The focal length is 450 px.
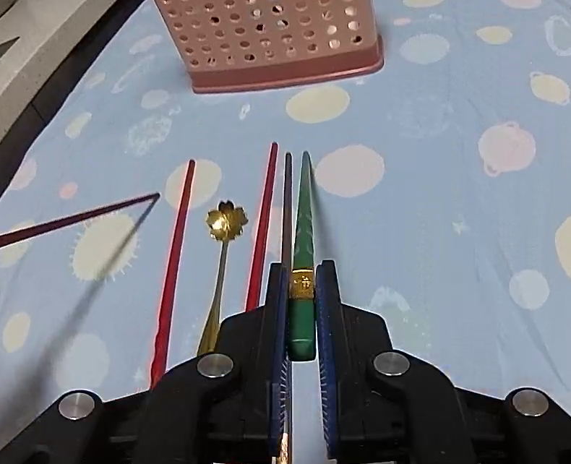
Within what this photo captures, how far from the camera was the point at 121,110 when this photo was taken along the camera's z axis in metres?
0.425

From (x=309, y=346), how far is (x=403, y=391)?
0.046 metres

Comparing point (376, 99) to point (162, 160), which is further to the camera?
point (162, 160)

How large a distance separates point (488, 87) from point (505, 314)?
0.190 m

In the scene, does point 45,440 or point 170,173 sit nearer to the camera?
point 45,440

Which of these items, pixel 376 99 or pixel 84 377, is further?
pixel 376 99

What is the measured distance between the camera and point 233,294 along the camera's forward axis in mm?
276

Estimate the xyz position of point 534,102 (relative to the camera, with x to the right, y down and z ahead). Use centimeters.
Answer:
(19.0, -9.4, 29.3)

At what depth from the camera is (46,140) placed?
1.423 ft

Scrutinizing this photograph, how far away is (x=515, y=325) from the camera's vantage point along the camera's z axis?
0.213 meters

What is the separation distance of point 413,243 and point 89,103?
0.379 meters

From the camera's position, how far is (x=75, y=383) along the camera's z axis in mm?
265

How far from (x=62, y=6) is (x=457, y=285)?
2.254ft

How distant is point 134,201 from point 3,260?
0.484ft

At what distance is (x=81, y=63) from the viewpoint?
57.0 centimetres

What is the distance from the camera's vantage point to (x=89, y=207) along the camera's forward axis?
36.0cm

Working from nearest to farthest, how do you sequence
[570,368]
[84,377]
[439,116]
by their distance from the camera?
[570,368]
[84,377]
[439,116]

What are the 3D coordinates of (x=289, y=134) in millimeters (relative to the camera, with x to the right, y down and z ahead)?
(3, -76, 344)

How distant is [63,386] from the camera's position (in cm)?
26.5

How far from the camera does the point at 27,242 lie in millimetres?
356

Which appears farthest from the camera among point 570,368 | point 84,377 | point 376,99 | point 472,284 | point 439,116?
point 376,99

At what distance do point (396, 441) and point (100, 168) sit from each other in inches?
14.91

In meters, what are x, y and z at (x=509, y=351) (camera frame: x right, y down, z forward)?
(0.114, 0.066, 0.207)
